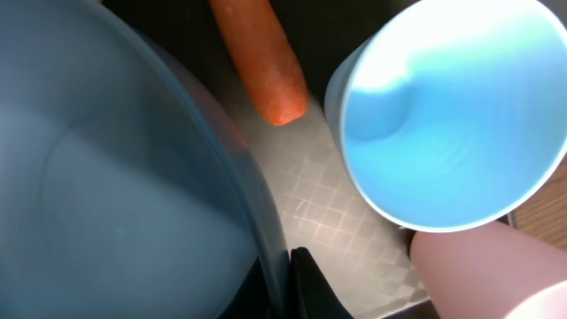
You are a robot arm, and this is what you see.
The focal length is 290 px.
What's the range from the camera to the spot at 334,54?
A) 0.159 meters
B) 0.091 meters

A)

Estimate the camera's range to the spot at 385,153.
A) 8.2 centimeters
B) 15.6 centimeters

B)

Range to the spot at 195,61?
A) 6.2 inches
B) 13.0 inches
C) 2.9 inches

A)

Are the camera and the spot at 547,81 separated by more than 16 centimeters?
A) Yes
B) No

B)

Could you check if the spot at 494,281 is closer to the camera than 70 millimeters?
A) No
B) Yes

A)

